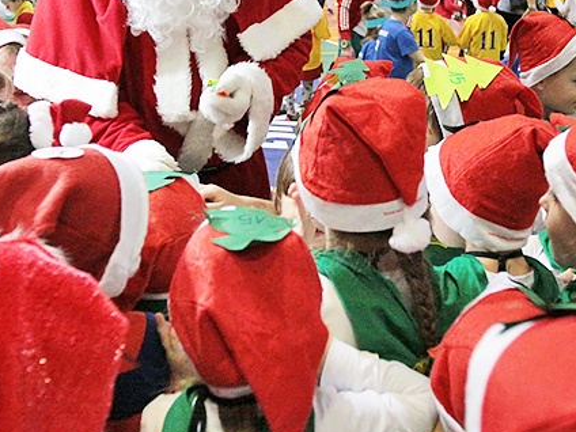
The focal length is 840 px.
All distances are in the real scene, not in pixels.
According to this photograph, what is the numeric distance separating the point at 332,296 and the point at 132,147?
0.89 metres

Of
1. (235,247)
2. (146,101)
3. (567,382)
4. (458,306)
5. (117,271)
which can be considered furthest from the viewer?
(146,101)

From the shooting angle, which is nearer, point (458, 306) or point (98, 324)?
point (98, 324)

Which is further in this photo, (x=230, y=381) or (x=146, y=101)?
(x=146, y=101)

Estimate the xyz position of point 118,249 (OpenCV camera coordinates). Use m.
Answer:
(-0.27, 0.05, 1.36)

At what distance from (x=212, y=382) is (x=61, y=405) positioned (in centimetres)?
29

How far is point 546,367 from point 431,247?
98cm

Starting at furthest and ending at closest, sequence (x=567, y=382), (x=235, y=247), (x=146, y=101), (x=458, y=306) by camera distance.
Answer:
(x=146, y=101) → (x=458, y=306) → (x=235, y=247) → (x=567, y=382)

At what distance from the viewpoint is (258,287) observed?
1.16 meters

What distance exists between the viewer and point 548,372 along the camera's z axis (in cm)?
89

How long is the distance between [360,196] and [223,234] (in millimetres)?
367

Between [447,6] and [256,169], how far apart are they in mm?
6650

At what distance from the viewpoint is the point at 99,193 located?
1337 mm

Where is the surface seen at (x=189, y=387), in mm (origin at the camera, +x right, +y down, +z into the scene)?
(-144, 250, 1272)

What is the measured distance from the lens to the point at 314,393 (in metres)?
1.23

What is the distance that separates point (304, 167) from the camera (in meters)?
1.57

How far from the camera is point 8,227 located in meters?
1.29

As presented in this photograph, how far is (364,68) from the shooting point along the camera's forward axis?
2.65 metres

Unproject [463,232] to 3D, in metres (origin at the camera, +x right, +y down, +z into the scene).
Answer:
(0.38, 0.04, 1.82)

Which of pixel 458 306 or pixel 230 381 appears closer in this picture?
pixel 230 381

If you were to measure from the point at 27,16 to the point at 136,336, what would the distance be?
4.24 m

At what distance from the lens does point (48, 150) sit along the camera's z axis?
1402mm

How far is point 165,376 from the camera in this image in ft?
4.71
